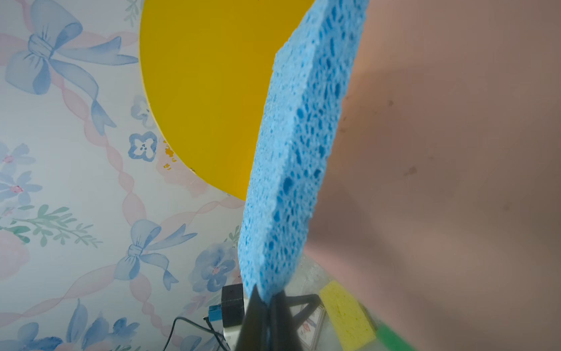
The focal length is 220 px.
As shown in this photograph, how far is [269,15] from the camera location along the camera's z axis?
0.17 m

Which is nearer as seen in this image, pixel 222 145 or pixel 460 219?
pixel 460 219

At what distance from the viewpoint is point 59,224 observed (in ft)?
1.34

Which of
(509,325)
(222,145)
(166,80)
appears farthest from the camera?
(222,145)

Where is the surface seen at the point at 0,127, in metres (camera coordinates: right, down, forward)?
(-0.447, -0.073, 0.329)

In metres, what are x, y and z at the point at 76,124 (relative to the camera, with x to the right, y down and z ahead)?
(-0.371, -0.088, 0.384)

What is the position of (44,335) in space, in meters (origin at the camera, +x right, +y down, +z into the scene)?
(-0.491, 0.313, 0.449)

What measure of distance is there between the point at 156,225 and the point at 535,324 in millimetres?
580

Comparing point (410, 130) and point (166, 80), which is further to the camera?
point (166, 80)

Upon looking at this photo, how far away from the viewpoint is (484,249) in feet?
0.29

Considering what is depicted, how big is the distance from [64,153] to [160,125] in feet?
1.28

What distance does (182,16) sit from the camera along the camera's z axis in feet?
0.45

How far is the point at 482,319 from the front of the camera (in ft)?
0.27

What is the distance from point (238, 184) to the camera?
19.0 cm

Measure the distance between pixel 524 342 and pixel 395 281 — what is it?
37 millimetres

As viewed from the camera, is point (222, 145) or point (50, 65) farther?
point (50, 65)

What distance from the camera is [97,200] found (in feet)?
1.42

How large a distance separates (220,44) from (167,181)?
42.6 centimetres

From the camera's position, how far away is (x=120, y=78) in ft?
1.34

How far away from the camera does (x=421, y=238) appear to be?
100 mm

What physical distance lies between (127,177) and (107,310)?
30.2 centimetres

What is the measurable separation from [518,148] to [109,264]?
2.088 feet

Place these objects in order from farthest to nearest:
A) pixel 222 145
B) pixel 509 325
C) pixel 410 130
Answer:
pixel 222 145 → pixel 410 130 → pixel 509 325
